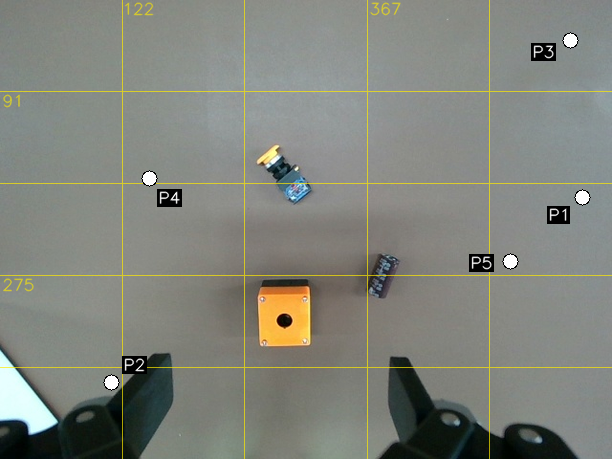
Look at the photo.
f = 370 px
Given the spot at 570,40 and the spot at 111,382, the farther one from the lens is the spot at 111,382.
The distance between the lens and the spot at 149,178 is 53.4 cm.
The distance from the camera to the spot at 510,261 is 57.6 cm.
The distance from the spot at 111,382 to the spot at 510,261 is 67.1 cm.
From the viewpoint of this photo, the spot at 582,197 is 55.8 cm away.
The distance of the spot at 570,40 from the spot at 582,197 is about 22.5 cm.
